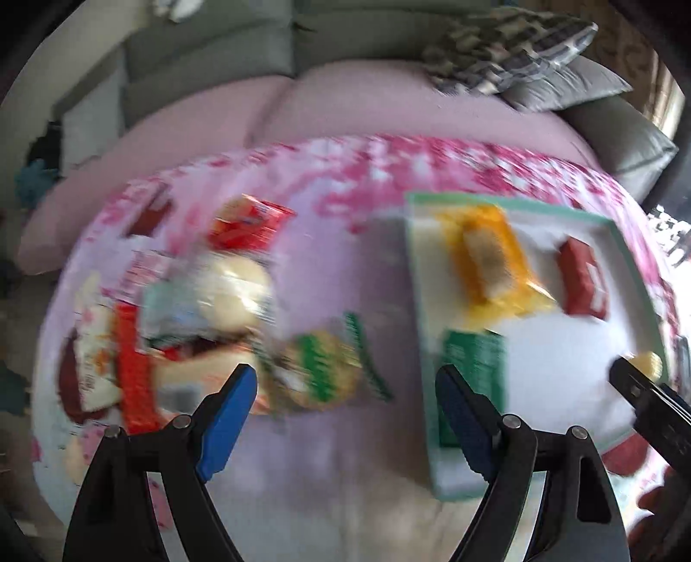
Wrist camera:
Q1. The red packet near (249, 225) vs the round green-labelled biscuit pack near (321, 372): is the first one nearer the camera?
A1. No

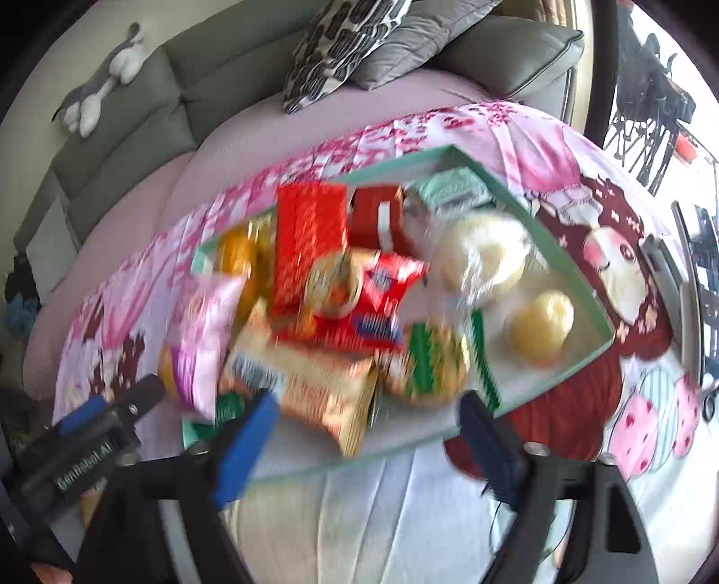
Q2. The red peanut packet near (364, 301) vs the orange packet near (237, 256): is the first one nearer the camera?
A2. Yes

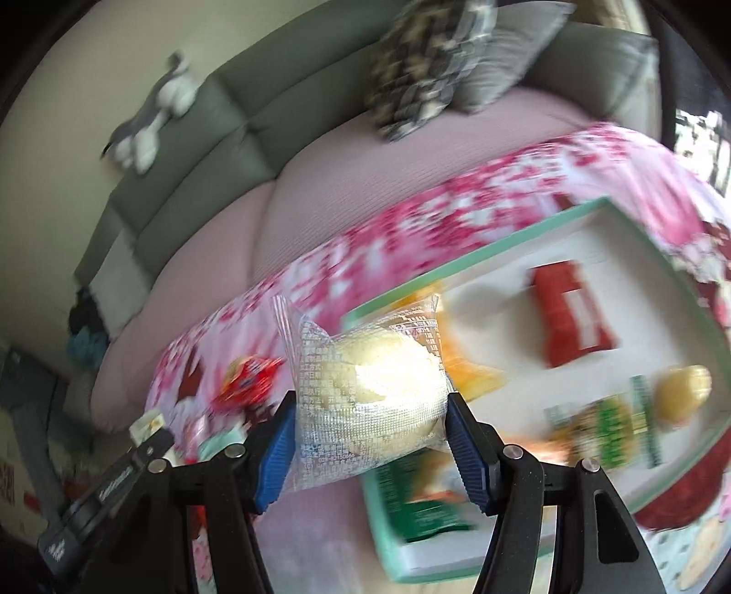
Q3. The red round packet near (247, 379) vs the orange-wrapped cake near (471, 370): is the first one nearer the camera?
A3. No

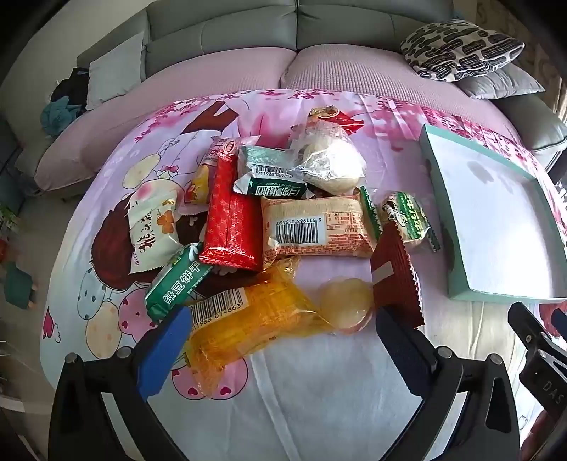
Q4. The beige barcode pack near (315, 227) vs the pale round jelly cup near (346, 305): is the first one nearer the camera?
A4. No

